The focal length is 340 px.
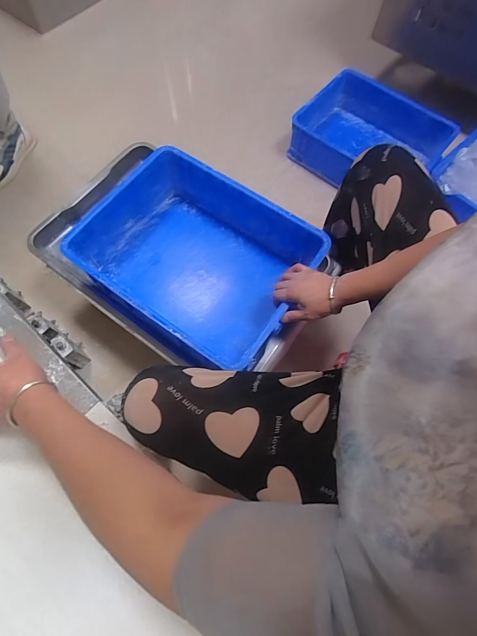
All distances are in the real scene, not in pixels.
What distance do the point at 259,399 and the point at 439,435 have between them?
10.73 inches

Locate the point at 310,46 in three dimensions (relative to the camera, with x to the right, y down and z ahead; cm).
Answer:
(31.3, -118.1, 148.0)

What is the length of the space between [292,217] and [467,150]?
721 millimetres

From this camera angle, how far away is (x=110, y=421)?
0.515m

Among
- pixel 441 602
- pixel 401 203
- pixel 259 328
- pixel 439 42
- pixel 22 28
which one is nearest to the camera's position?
pixel 441 602

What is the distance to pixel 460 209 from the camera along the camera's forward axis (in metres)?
0.939

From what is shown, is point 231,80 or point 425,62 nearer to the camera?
point 425,62

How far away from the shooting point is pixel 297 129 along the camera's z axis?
3.404ft

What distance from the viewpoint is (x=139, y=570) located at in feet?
0.802

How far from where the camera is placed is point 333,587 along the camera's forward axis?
6.19 inches

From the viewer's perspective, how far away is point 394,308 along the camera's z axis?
0.824ft

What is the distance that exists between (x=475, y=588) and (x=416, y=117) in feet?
4.381

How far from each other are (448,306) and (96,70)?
63.88 inches

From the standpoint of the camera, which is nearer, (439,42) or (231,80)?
(439,42)

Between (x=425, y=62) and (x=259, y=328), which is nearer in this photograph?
(x=259, y=328)

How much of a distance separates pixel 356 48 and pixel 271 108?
48.8 centimetres

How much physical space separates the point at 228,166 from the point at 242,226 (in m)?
0.456

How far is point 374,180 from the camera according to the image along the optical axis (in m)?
0.548

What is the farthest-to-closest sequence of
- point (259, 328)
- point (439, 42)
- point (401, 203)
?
point (439, 42) > point (259, 328) > point (401, 203)

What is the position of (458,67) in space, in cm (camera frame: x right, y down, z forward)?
(74.9, -85.2, 115.7)

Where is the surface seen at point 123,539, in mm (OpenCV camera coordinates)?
(-87, 167, 256)

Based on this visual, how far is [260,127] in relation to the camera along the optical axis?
4.104 feet

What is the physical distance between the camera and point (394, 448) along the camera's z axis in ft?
0.631
